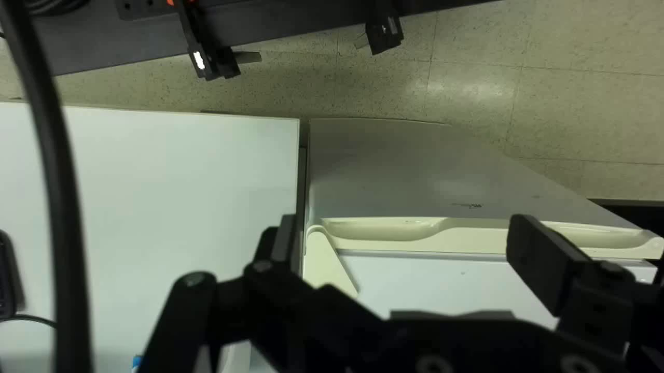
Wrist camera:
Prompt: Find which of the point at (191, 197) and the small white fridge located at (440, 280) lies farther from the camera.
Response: the point at (191, 197)

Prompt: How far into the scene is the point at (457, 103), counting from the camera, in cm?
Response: around 144.3 cm

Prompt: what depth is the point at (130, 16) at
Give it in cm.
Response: around 46.3 cm

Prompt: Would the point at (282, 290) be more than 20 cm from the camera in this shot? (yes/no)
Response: no

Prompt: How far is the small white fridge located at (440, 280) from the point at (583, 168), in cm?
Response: around 134.6 cm

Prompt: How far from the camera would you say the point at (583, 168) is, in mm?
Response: around 1549 mm

